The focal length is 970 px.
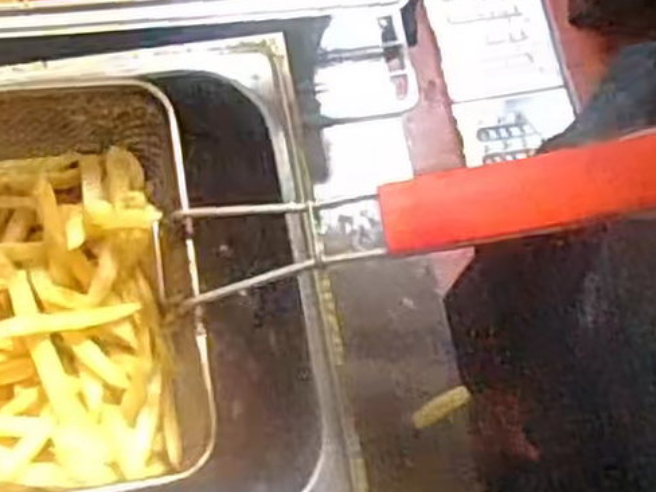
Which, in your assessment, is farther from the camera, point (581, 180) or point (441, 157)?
point (441, 157)

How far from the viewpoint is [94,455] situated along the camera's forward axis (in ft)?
1.579

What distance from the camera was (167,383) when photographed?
19.61 inches

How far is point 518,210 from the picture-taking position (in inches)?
16.73

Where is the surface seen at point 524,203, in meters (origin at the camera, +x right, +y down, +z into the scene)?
(0.083, -0.019, 0.425)

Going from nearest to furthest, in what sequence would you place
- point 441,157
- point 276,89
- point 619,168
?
point 619,168, point 276,89, point 441,157

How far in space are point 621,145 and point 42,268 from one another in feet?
0.939

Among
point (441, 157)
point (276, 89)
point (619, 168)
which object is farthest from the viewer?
point (441, 157)

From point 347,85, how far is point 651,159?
12.87 inches

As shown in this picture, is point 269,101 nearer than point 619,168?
No

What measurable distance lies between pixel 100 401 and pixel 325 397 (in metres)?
0.117

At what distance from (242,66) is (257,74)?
0.010 metres

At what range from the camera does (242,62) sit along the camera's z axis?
557mm

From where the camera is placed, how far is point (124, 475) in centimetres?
47.9

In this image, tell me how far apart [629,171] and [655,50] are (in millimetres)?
280

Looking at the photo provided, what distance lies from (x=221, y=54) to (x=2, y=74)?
126mm

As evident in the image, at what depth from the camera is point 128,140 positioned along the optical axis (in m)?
0.536

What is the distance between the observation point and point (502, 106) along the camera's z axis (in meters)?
1.615

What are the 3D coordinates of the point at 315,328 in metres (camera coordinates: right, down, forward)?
(-0.007, 0.043, 0.522)

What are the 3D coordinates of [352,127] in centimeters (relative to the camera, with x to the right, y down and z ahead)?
(1.8, -8.9, 72.7)

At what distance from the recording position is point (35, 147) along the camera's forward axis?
51.8 cm

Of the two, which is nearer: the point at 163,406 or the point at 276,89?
the point at 163,406

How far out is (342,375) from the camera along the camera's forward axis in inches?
20.47
